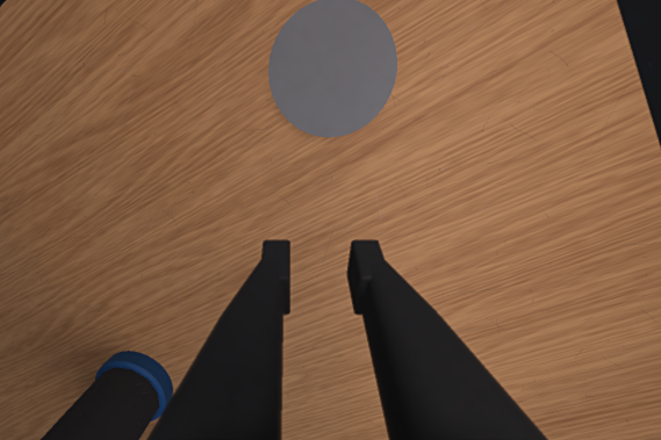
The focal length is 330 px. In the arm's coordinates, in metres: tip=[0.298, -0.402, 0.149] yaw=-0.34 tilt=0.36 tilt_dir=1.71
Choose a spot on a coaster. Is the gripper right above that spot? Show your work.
Coaster: pixel (332, 66)
Going straight down, the gripper lands at: (337, 170)
Gap right in the image ≈ -0.006 m
Gap up in the image ≈ 0.081 m
Image right, in the arm's axes = (cos(yaw), sin(yaw)) = (cos(-0.34), sin(-0.34)) = (0.943, -0.333)
Image up, in the arm's axes = (-sin(yaw), cos(yaw)) = (0.333, 0.943)
Move = gap right · image right + gap up · image up = -0.006 · (0.943, -0.333) + 0.081 · (0.333, 0.943) = (0.021, 0.078) m
Target = tip + move = (0.298, -0.402) + (0.021, 0.078) = (0.319, -0.324) m
Distance to move = √(0.021² + 0.078²) = 0.081 m
Lined up (within 0.02 m)? 0.081 ≥ 0.02, so no
